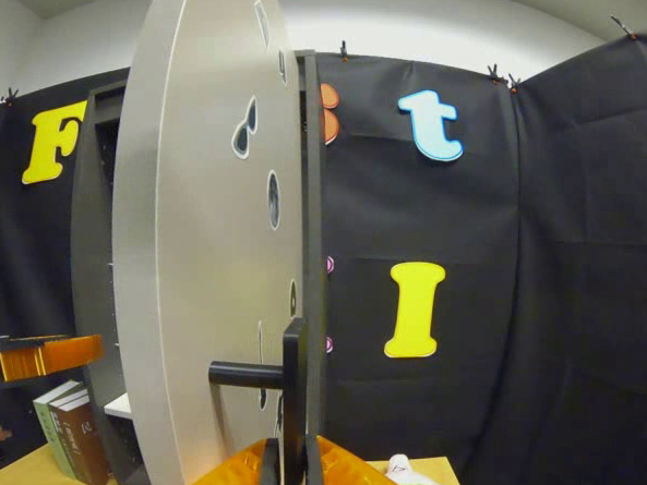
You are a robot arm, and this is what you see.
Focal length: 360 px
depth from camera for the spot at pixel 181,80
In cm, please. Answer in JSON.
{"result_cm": 9.7}
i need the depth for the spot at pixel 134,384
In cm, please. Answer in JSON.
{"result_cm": 8.4}
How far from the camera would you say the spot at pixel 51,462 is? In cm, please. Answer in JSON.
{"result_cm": 50.3}
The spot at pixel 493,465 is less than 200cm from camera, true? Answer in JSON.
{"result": true}
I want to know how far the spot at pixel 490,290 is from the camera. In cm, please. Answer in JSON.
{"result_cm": 96.7}
